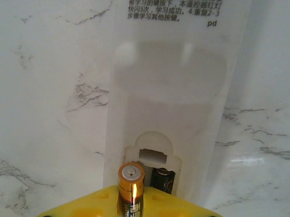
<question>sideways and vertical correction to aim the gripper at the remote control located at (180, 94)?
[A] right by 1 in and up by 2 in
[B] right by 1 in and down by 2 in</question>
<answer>[A]</answer>
